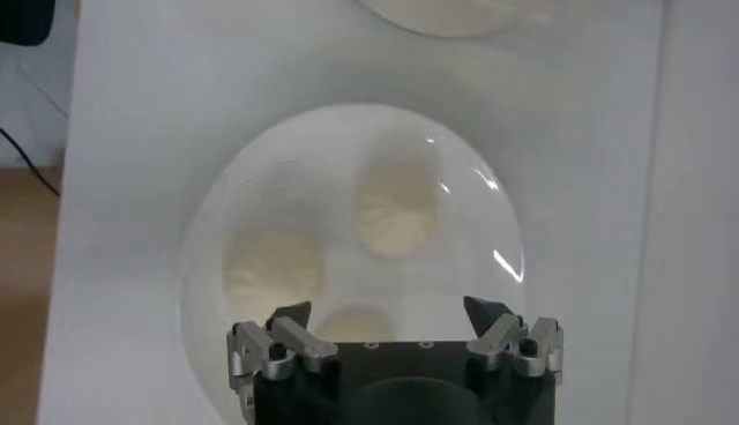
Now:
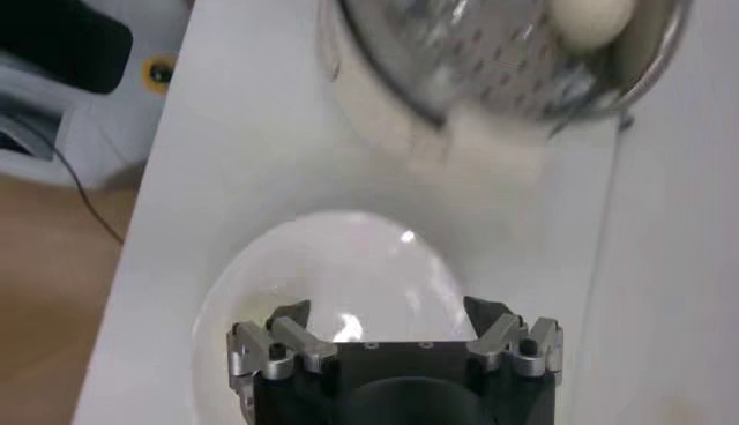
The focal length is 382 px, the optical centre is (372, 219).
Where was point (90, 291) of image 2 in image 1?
hidden
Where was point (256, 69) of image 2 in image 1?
out of view
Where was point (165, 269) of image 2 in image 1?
[127, 209]
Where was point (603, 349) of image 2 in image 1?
[667, 252]
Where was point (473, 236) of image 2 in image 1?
[512, 131]
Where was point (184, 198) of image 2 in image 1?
[135, 110]
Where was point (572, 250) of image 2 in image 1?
[624, 139]
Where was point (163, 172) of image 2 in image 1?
[100, 78]
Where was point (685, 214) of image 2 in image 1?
out of view
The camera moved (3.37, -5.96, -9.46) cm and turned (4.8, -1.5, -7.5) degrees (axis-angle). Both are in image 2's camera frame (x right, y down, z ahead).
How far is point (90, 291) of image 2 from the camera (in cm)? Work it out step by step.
Same point in image 1: hidden, so can't triangulate
Depth by eye ≈ 101.1 cm
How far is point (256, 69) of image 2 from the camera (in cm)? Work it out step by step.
Same point in image 1: out of view, so can't triangulate
Depth by eye ≈ 42.2 cm
